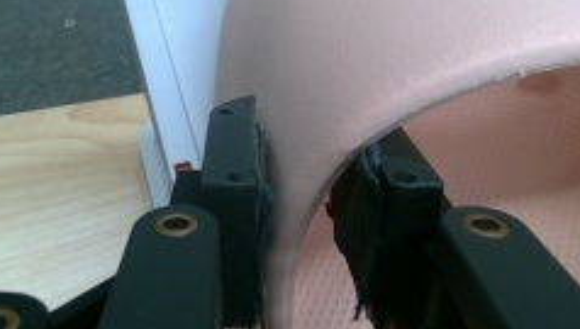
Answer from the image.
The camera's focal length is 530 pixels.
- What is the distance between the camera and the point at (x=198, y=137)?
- 0.156 m
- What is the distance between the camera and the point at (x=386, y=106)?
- 0.084 m
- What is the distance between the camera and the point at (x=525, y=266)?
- 0.069 m
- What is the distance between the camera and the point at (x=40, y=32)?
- 1.022 m
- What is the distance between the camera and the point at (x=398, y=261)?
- 0.084 m
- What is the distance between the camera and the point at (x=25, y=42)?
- 1.008 m
